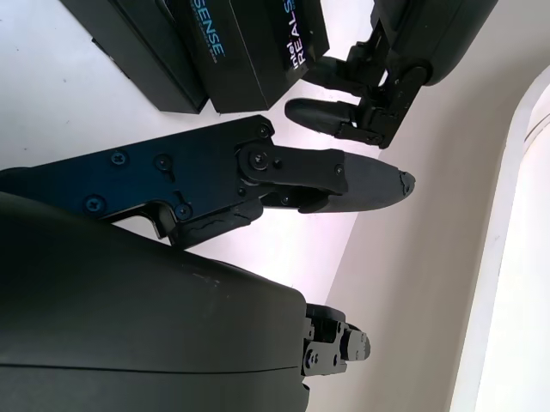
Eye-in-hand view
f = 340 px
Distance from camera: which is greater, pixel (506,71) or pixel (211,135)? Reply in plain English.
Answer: In this photo, of pixel (506,71) and pixel (211,135), the more distant one is pixel (506,71).
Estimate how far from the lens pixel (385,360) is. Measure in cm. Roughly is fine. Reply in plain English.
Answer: Relative to the camera, pixel (385,360) sits at a depth of 66 cm.
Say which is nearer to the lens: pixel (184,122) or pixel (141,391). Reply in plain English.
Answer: Comparing how far pixel (184,122) and pixel (141,391) are from the camera, the nearer is pixel (141,391).
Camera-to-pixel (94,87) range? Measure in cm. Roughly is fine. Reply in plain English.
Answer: Seen from the camera, pixel (94,87) lies at a depth of 19 cm.
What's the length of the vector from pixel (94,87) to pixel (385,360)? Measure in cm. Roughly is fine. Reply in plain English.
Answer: Straight-line distance, pixel (94,87) to pixel (385,360): 68 cm.
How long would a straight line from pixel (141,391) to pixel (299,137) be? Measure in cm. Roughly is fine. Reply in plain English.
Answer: Taking depth into account, pixel (141,391) and pixel (299,137) are 40 cm apart.
